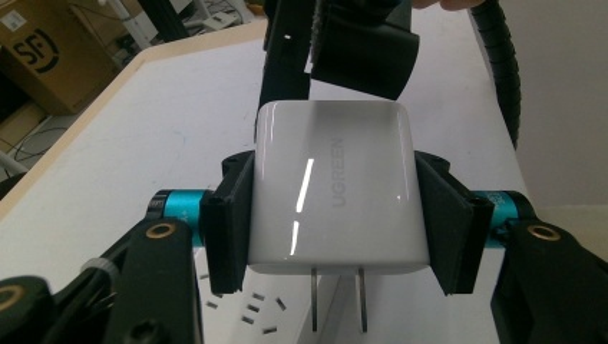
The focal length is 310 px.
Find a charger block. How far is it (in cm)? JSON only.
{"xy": [339, 222], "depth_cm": 7.3}
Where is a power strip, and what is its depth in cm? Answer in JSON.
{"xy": [260, 316], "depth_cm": 16.4}
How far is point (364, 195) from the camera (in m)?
0.08
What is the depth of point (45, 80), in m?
1.95
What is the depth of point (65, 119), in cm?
208.2
